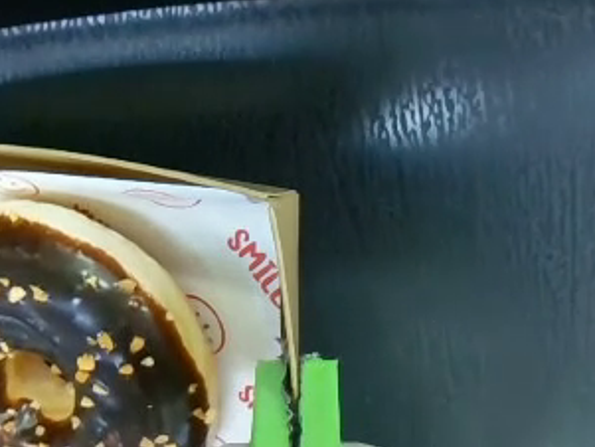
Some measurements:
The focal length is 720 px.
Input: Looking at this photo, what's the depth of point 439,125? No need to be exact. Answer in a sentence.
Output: Relative to the camera, point 439,125 sits at a depth of 21 centimeters.
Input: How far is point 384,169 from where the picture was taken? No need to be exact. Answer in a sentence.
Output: Along the camera's viewing axis, point 384,169 is 22 centimeters out.
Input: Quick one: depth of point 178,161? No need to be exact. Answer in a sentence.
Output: The camera's distance to point 178,161 comes out to 22 centimeters.
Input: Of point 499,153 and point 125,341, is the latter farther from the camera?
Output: no
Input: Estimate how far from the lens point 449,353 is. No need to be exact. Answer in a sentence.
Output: The depth of point 449,353 is 24 centimeters.
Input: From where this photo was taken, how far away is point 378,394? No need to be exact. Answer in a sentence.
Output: Point 378,394 appears at a camera distance of 25 centimeters.
